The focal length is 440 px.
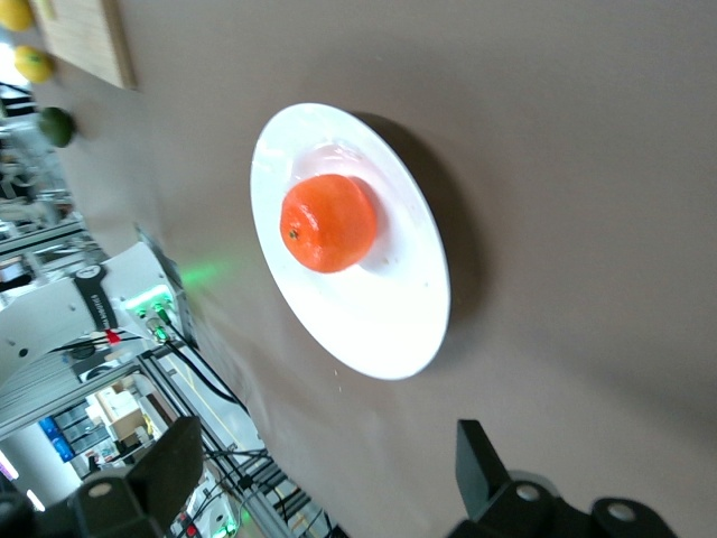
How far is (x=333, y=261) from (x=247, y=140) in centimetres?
19.6

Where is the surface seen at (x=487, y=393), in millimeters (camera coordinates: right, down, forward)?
(91, 89, 313)

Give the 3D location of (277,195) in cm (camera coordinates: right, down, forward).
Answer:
(-7.4, -6.6, 38.0)

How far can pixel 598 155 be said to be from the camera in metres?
0.200

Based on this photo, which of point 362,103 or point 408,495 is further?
point 408,495

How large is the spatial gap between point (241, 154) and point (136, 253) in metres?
0.498

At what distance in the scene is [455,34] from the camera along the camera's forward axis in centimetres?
22.8

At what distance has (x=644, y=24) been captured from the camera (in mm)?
170

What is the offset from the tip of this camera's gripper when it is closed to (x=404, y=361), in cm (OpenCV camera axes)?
(4.3, 0.6, 15.3)

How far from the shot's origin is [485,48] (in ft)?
0.719

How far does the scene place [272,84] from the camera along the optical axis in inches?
14.27

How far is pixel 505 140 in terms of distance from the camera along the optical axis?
230 millimetres

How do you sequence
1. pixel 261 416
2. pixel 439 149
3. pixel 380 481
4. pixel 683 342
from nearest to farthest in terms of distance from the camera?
1. pixel 683 342
2. pixel 439 149
3. pixel 380 481
4. pixel 261 416

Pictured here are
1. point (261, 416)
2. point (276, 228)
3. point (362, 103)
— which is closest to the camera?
point (362, 103)

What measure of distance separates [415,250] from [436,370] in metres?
0.111

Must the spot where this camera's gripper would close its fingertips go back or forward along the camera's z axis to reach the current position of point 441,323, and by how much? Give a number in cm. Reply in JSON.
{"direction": "forward", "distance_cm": 10.6}

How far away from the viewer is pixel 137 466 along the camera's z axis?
116 millimetres

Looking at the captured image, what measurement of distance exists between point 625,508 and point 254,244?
0.454 metres

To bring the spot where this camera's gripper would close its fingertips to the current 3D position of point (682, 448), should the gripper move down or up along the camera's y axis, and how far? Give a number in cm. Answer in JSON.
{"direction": "down", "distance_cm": 3.2}

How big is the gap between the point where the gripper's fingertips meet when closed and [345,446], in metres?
0.398

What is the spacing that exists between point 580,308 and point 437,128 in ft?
0.432

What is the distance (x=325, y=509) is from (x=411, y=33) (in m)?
0.673

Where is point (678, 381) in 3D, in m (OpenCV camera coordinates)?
(0.156, 0.055, 0.211)

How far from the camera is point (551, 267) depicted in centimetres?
23.9

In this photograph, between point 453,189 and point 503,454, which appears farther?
point 503,454

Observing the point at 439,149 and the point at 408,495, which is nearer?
the point at 439,149

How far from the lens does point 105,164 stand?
867mm
